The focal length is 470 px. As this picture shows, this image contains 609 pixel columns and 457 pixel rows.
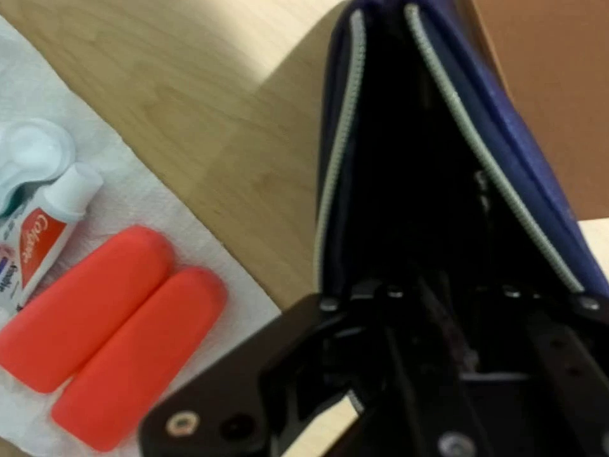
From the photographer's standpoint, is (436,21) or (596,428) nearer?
(596,428)

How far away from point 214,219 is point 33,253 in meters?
0.09

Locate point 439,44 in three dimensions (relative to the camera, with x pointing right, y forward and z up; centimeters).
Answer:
(3.2, 10.8, 4.4)

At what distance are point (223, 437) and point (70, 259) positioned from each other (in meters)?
0.21

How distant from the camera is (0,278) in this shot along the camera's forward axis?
0.27 meters

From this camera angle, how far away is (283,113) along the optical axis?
0.781 ft

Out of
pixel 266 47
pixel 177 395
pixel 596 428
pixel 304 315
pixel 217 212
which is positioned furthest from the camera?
pixel 217 212

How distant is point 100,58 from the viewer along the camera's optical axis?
238mm

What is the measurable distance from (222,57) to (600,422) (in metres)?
0.22

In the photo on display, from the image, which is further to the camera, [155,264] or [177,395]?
[155,264]

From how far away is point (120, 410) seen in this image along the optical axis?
10.32 inches

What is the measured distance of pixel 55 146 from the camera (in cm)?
23.4

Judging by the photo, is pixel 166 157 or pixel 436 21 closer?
pixel 436 21

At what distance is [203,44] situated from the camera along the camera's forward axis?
0.23 meters

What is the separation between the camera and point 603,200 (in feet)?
0.64

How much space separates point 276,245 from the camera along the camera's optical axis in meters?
0.26

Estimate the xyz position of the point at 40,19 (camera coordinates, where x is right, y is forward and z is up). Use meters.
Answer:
(-0.126, 0.235, 0.100)

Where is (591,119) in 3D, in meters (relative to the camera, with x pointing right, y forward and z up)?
(0.115, 0.178, 0.044)

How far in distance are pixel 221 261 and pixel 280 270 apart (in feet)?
0.11

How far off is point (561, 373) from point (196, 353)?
0.23m

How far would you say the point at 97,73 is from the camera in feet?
0.79

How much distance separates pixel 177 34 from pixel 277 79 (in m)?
0.05

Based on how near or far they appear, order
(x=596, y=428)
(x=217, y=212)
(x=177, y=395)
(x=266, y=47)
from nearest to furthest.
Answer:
(x=596, y=428) → (x=177, y=395) → (x=266, y=47) → (x=217, y=212)
